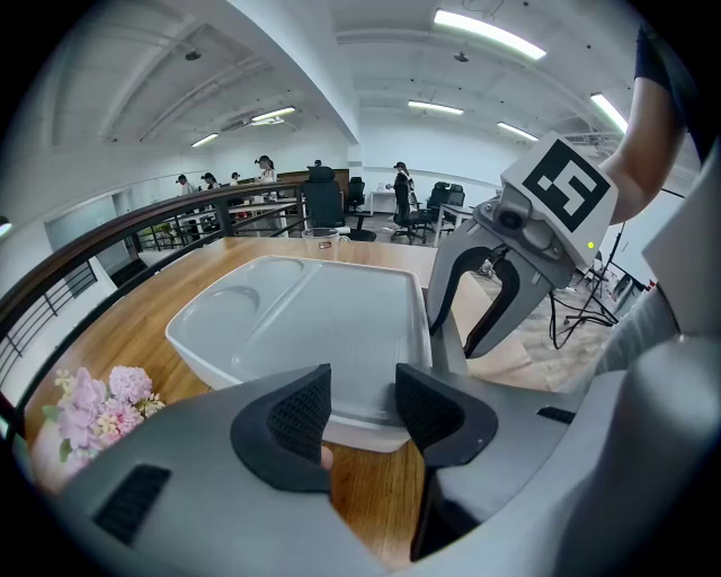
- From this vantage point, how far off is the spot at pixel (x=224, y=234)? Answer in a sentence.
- The camera is separated from the spot at pixel (x=224, y=234) by 0.805 metres.
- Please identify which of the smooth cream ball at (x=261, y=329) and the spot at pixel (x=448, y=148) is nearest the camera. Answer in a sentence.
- This image doesn't seem to have a smooth cream ball in it.
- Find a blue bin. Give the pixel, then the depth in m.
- This image doesn't seem to have a blue bin in it.
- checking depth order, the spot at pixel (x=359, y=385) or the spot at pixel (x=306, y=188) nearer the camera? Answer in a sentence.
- Of the spot at pixel (x=306, y=188) and the spot at pixel (x=359, y=385), the one nearer the lens is the spot at pixel (x=359, y=385).
